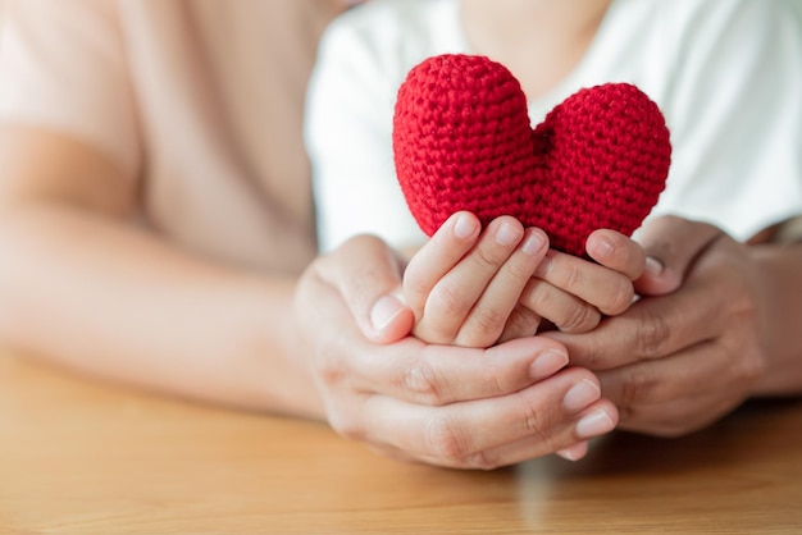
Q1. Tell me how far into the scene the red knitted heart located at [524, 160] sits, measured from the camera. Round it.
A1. 59 cm

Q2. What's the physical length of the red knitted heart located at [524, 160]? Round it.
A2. 12 cm

